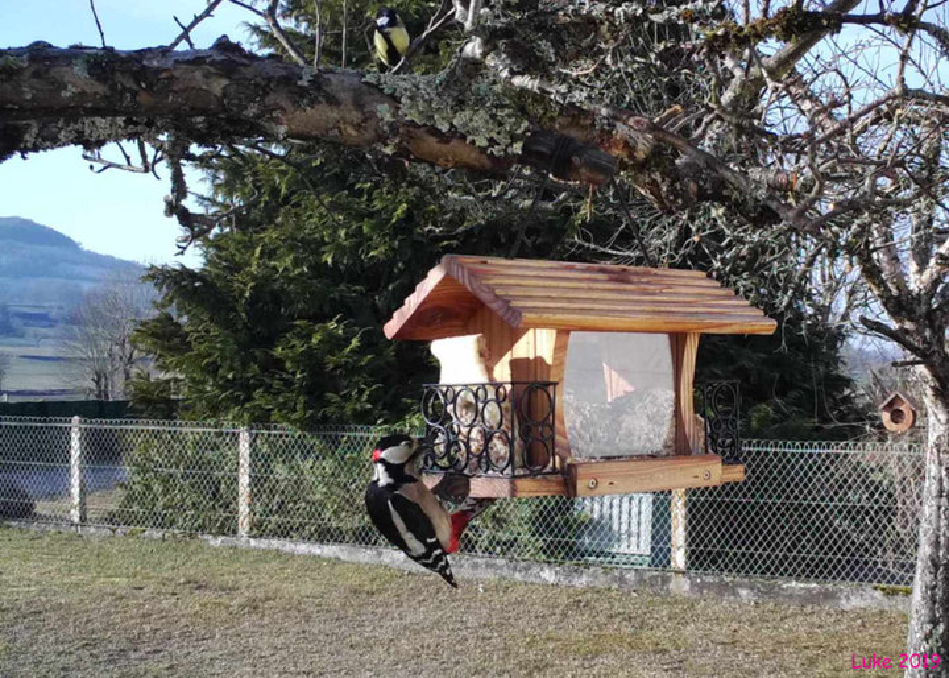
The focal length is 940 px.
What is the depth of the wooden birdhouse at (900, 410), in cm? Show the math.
Edges: (897, 392), (897, 433)
Physical size ≈ 30.0 cm
Size in the image = 433 - 392 = 41 px
Depth = focal length · physical size / size in the image = 940 · 30.0 / 41 = 687.8 cm
